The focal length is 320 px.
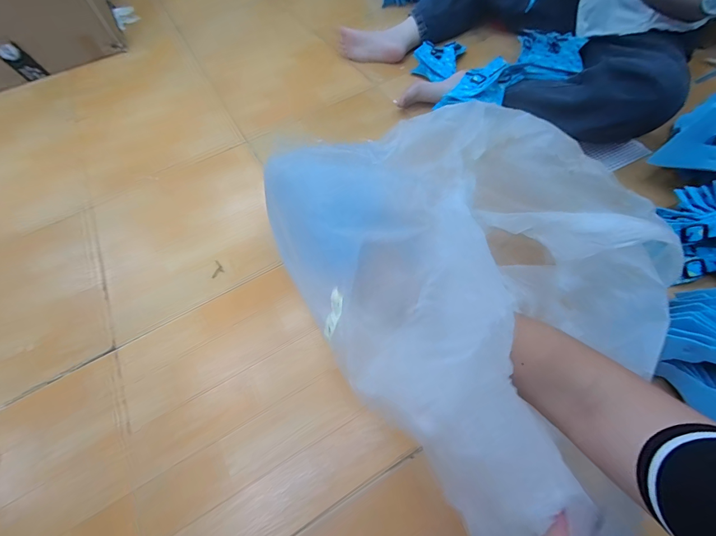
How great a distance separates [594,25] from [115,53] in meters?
1.490

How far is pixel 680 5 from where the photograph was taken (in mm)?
668

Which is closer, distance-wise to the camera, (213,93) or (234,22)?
(213,93)

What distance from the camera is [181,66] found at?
104.4cm

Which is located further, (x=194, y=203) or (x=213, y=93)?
(x=213, y=93)

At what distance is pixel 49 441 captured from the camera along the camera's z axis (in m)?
0.497

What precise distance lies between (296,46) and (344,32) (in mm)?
187

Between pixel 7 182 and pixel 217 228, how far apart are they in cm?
63.2

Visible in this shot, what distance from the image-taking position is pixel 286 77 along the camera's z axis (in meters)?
0.942

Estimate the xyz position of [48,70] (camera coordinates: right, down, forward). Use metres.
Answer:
(-1.046, -0.669, 1.074)

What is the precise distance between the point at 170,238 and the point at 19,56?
982mm

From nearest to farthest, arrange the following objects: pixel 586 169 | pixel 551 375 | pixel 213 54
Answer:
1. pixel 551 375
2. pixel 586 169
3. pixel 213 54

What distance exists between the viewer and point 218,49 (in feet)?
3.665

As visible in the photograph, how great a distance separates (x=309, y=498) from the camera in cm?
43.9

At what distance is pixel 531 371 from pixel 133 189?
2.909 feet

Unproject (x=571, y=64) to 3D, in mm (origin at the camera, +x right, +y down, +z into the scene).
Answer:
(525, -500, 781)

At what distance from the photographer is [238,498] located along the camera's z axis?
44.2 centimetres

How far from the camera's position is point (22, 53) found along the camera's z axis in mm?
1023

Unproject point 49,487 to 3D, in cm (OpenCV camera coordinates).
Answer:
(-45.6, 32.5, 47.0)

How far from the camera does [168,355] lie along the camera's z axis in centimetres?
55.9

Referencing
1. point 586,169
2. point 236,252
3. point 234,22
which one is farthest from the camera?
point 234,22

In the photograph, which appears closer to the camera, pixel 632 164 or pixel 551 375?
pixel 551 375

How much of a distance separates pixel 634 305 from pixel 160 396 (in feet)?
2.318
